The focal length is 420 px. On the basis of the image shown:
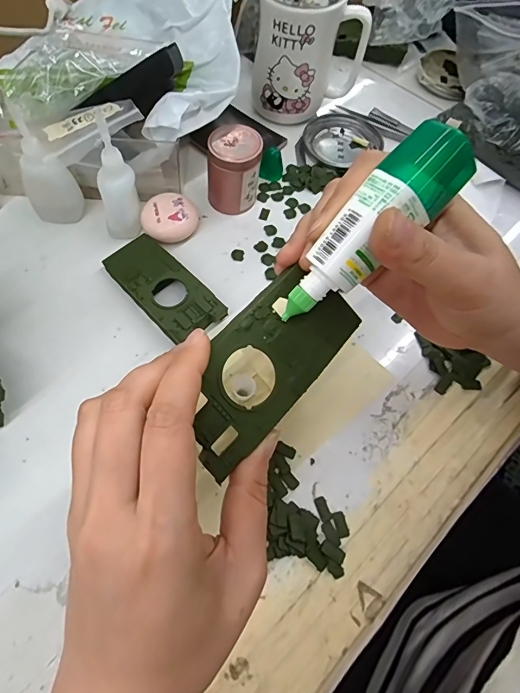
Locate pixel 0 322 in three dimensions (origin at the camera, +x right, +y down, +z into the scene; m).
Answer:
(-0.206, -0.020, 0.307)

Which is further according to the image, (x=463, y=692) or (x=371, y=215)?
(x=463, y=692)

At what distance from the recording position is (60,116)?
0.940ft

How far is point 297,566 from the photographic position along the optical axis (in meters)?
0.27

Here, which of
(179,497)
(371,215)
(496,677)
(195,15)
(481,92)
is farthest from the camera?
(481,92)

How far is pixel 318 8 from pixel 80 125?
0.22m

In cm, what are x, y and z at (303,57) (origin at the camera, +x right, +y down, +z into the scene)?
(3.9, -26.4, 35.4)

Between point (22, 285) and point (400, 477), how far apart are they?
319mm

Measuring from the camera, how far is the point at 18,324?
1.015 feet

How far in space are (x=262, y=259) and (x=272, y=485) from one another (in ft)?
0.58

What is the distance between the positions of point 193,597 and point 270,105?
414mm

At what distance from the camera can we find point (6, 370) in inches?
11.57

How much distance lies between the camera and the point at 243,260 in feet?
1.16

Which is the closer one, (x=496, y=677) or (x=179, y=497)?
(x=179, y=497)

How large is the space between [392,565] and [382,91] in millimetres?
462

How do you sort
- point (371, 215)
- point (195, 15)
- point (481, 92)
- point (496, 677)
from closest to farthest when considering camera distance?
point (371, 215) < point (496, 677) < point (195, 15) < point (481, 92)

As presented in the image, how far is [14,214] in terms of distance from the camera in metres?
0.34

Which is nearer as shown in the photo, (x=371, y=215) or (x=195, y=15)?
(x=371, y=215)

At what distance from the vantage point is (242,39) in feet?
1.47

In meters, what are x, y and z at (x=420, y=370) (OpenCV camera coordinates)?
(0.116, 0.015, 0.329)

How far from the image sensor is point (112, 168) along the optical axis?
0.959 ft

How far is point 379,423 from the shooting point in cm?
31.1

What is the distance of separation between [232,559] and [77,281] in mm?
249
